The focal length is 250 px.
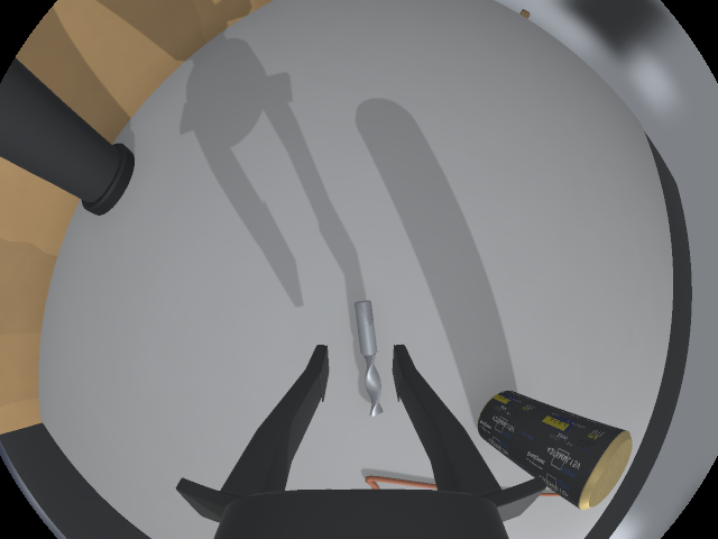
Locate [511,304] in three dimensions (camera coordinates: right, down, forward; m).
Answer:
(0.140, 0.033, 0.202)

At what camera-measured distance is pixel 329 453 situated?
0.549ft

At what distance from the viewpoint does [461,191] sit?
0.215 metres

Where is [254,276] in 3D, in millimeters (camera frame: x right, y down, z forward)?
(-83, 6, 186)

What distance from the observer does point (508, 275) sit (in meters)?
0.206

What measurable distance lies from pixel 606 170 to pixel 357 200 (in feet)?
1.485

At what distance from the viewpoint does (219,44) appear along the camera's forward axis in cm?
23.3

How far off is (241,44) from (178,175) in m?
0.239

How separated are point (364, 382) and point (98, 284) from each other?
11.63 inches

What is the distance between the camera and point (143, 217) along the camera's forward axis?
7.24 inches

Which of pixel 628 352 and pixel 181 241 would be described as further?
pixel 628 352

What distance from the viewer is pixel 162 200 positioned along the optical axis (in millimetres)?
189

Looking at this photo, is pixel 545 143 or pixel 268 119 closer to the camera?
pixel 268 119

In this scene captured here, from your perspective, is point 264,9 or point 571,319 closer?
point 571,319

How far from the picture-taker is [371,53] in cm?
24.2

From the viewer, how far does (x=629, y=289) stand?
22.7 cm

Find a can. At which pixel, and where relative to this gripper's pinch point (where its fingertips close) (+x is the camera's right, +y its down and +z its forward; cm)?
(557, 445), offset (11.8, 4.7, -6.6)

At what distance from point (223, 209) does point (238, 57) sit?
0.242m
